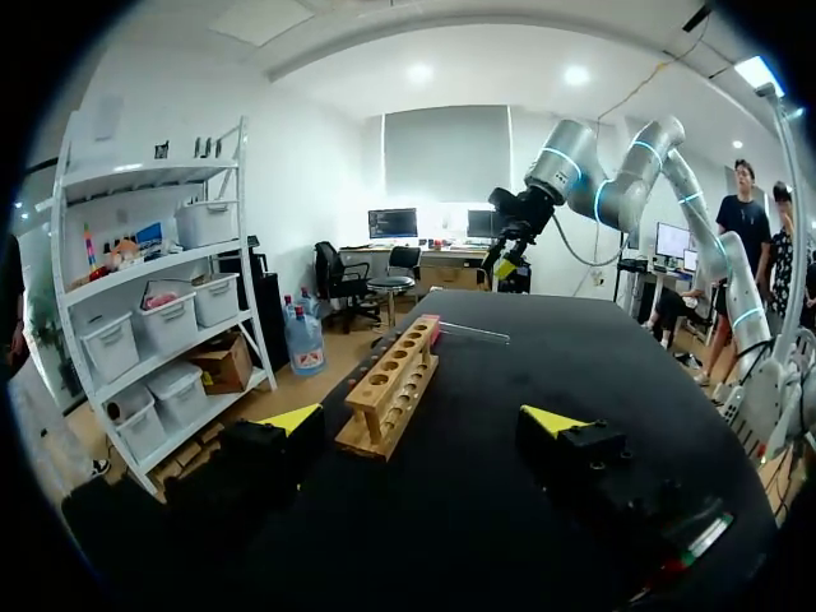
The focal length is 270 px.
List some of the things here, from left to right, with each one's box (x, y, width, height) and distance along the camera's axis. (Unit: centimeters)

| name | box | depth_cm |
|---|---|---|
| cardboard box | [187, 332, 65, 63] | 117.0 |
| white plastic bin | [195, 273, 43, 53] | 111.3 |
| large blue water bottle | [286, 306, 39, 70] | 169.3 |
| black office chair | [315, 241, 66, 93] | 253.6 |
| wooden test tube rack | [335, 317, 104, 143] | 25.6 |
| round stool | [367, 277, 49, 51] | 188.4 |
| computer monitor | [368, 209, 50, 31] | 289.9 |
| grey window blind | [384, 106, 126, 97] | 252.9 |
| computer monitor | [467, 210, 35, 28] | 256.6 |

